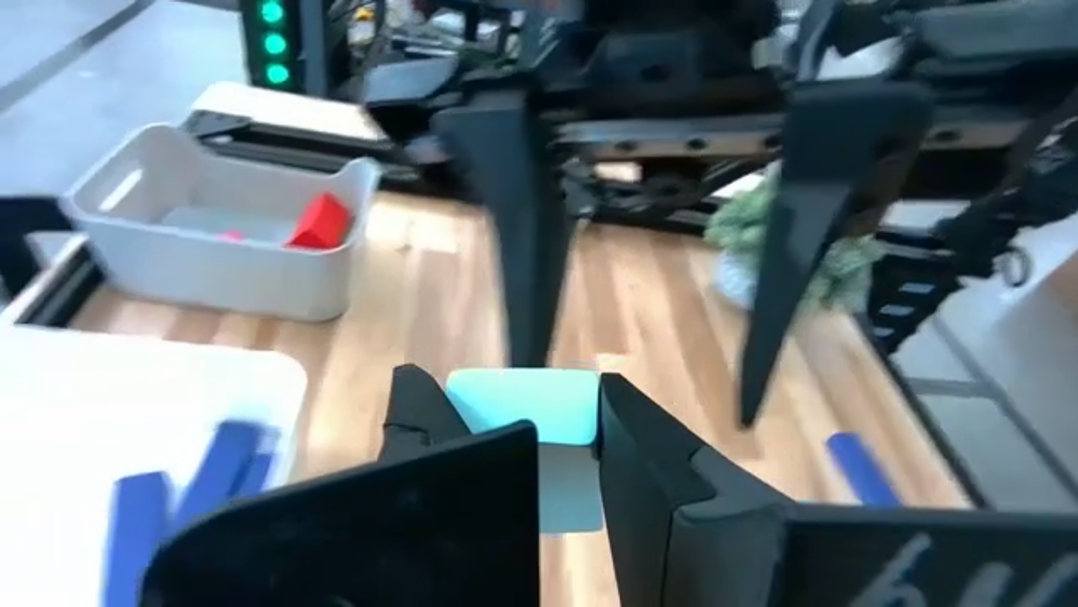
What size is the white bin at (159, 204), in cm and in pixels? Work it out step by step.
Physical span ~ 20.0 cm
Opposite edges: (67, 197), (359, 246)
Span in pixels = sqrt((359 - 67)**2 + (246 - 197)**2) = 296 px
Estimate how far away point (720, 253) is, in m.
0.654
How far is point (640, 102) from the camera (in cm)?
17.5
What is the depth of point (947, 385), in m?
1.996
